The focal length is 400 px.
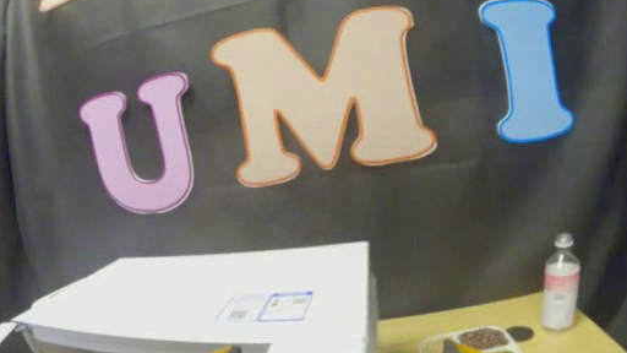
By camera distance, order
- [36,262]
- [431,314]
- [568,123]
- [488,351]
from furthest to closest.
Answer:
[36,262]
[431,314]
[568,123]
[488,351]

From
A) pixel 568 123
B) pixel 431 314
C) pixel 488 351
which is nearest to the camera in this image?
pixel 488 351

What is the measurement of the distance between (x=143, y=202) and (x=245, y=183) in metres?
0.254

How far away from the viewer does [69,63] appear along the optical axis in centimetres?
80.6

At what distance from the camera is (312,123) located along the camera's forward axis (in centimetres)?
72.7

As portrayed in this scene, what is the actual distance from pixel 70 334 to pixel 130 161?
1.752 feet

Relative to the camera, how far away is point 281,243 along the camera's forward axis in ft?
2.565

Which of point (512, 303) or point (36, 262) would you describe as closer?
point (512, 303)

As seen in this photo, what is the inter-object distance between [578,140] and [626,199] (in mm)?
207

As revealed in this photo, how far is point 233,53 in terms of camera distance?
0.728 metres

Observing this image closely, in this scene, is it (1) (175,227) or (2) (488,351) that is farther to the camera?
(1) (175,227)

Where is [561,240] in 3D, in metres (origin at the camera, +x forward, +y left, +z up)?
(0.563, -0.419, -0.122)

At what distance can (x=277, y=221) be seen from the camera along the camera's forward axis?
0.775 m

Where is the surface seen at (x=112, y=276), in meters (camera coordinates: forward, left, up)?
(0.520, 0.306, -0.168)

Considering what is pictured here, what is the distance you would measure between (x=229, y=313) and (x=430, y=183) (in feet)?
1.587

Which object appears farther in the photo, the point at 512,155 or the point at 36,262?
the point at 36,262

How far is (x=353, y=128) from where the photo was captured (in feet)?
2.361

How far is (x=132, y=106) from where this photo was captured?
30.92 inches

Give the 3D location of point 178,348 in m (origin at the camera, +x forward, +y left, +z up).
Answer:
(0.328, 0.132, -0.185)

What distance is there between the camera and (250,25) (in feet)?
2.346

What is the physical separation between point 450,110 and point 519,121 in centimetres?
14.2

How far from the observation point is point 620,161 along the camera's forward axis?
25.26 inches

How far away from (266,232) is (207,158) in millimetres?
206
